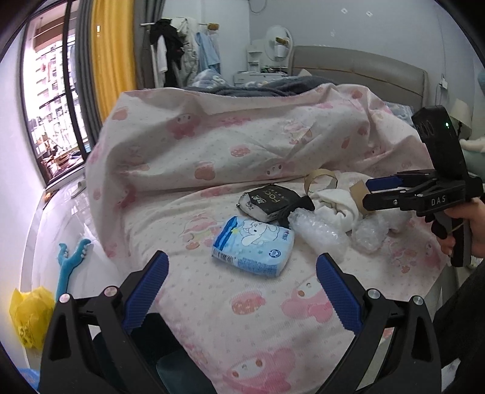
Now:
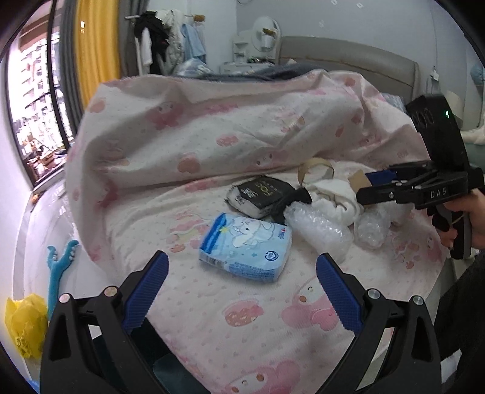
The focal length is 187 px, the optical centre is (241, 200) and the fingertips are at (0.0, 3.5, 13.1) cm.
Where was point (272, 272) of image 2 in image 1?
[274, 267]
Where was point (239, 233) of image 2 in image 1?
[248, 234]
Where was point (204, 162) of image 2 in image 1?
[219, 171]
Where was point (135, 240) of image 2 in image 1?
[153, 238]
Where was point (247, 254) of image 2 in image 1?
[254, 252]
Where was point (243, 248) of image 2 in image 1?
[250, 247]
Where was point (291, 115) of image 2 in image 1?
[299, 128]
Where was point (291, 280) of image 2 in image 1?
[292, 276]
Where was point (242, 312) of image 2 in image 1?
[247, 302]
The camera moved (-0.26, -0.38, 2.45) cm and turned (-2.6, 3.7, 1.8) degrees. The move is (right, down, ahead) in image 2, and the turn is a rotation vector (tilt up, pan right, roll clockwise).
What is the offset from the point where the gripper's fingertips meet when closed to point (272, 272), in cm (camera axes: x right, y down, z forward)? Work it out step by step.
Match in image 1: (274, 267)
Lens distortion: small
Without the rotation = (274, 267) rotated by (2.6, -3.7, -1.8) degrees = (263, 256)
Parallax in y = 256 − 272 = -16 px
Pixels from centre = 256 − 200 = 56 px
Depth = (focal length × move down − pixels from centre × move ahead) / parallax = (187 × (-0.38) − 56 × 2.45) / (-16) = (-71.06 − 137.2) / (-16) = -208.26 / (-16) = 13.0 cm
Right of the camera ≈ 2.3 cm
Down from the camera ≈ 5.3 cm
Offset = (right, down, depth) − fingertips = (2.3, 5.3, 13.0) − (0.0, 3.5, 13.1) = (2.3, 1.8, -0.1) cm
Between the fingers? maybe
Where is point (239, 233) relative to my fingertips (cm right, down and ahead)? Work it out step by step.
Match in image 1: (248, 234)
Lens distortion: small
Without the rotation = (248, 234) rotated by (2.6, -3.7, -1.8) degrees = (237, 225)
Parallax in y = 225 − 233 = -8 px, too small to triangulate
Estimated depth ≈ 16.5 cm
Right of the camera = (x − centre x) × depth / focal length = (239 − 241) × 16.5 / 187 = -0.2 cm
Down from the camera = (y − centre y) × depth / focal length = (233 − 200) × 16.5 / 187 = 2.9 cm
Offset = (right, down, depth) − fingertips = (-0.2, 2.9, 16.5) − (0.0, 3.5, 13.1) = (-0.2, -0.6, 3.4) cm
Between the fingers? no
